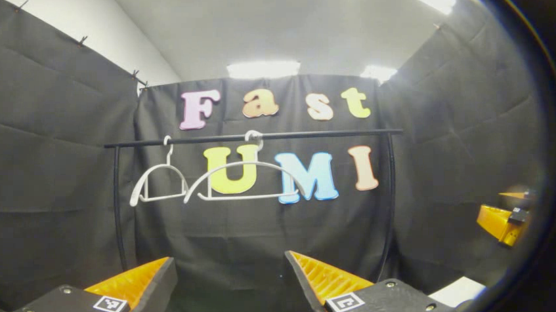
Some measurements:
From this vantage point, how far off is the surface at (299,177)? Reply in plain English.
Around 119 centimetres.
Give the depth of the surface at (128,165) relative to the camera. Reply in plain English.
That's 112 centimetres.
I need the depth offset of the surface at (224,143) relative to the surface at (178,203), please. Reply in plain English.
That's about 19 centimetres.
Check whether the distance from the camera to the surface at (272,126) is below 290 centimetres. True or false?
True
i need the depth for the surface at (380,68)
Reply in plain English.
Around 262 centimetres.
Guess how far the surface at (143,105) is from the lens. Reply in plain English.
Estimated at 135 centimetres.
